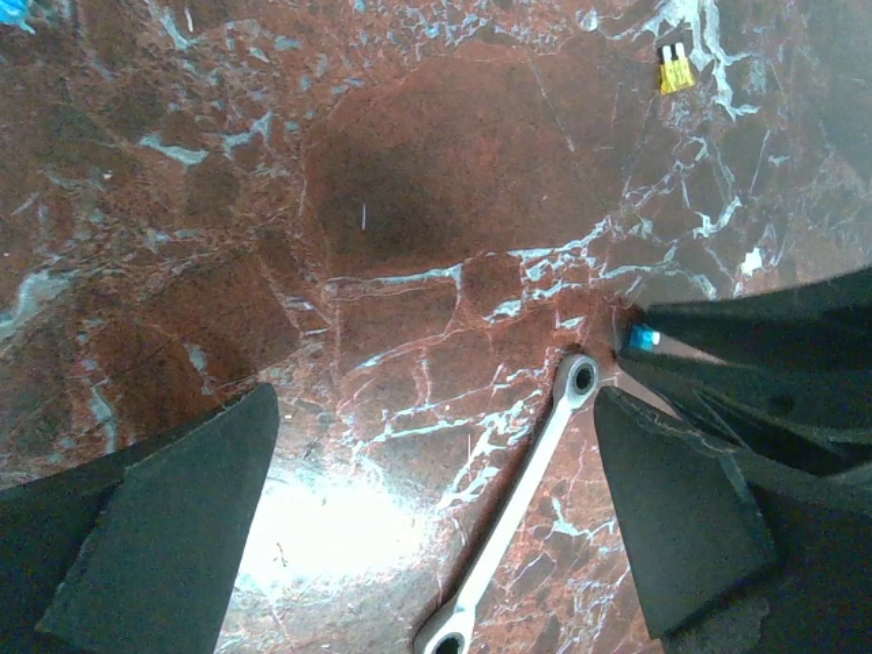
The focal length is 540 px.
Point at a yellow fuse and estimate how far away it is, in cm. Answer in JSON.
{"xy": [676, 78], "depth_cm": 22.7}
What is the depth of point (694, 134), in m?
0.24
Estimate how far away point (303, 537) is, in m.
0.17
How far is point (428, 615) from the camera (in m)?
0.20
